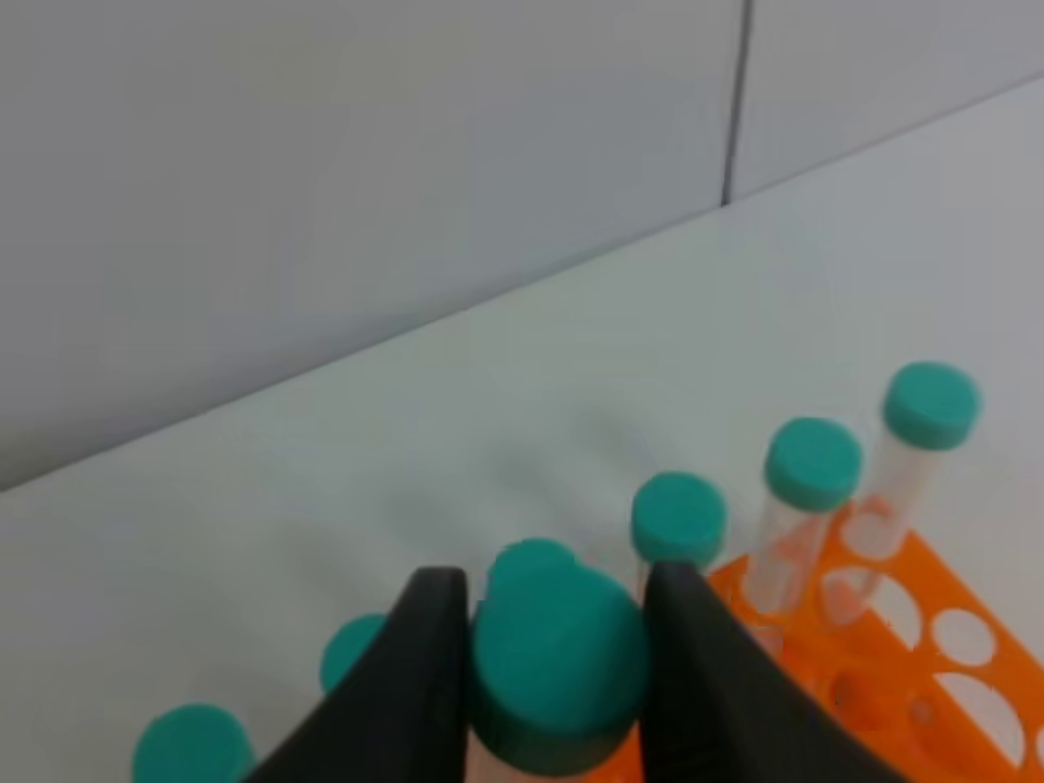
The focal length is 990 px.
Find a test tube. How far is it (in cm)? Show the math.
Location: (679, 514)
Endpoints: (632, 538), (725, 531)
Span in the image = sqrt((725 - 632)**2 + (538 - 531)**2) = 93 px
Actual span ~ 1.9 cm
Distance from the camera = focal length * actual span / span in the image = 990 * 1.9 / 93 = 20.2 cm
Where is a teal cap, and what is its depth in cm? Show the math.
Location: (933, 406)
Endpoints: (918, 447), (945, 364)
Span in the image = sqrt((945 - 918)**2 + (447 - 364)**2) = 87 px
Actual span ~ 1.9 cm
Distance from the camera = focal length * actual span / span in the image = 990 * 1.9 / 87 = 21.6 cm
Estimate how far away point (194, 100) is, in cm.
31.7
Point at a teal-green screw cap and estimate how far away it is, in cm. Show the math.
Location: (198, 743)
Endpoints: (137, 743), (248, 743)
Span in the image = 248 - 137 = 111 px
Actual span ~ 1.9 cm
Distance from the camera = focal length * actual span / span in the image = 990 * 1.9 / 111 = 16.9 cm
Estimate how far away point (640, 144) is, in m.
0.44
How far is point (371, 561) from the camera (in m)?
0.34
